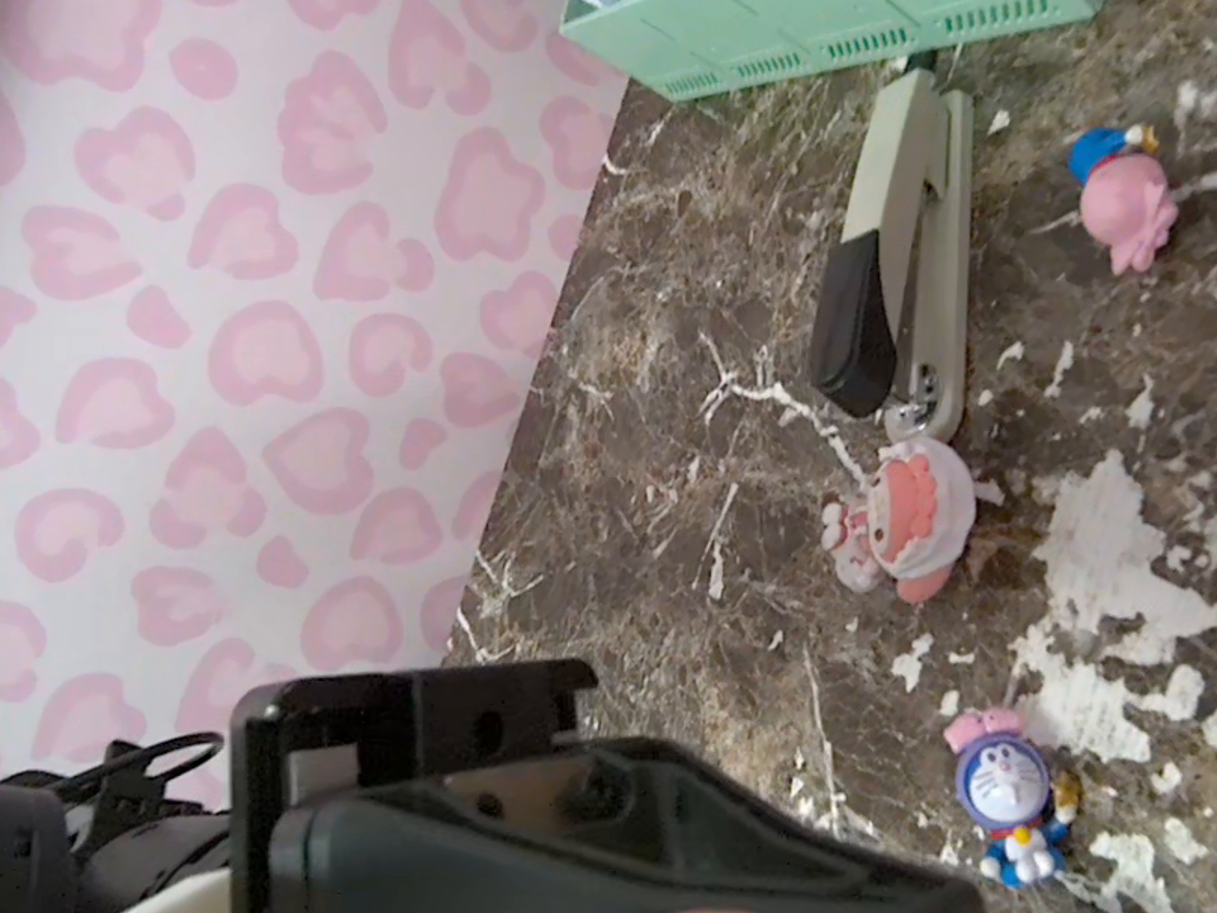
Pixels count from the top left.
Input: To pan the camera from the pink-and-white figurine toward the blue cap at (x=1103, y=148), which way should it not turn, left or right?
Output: left
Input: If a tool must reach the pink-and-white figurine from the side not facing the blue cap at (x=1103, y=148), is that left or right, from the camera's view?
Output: left
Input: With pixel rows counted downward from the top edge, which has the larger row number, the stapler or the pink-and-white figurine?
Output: the pink-and-white figurine
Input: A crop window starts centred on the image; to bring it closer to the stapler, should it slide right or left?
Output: right
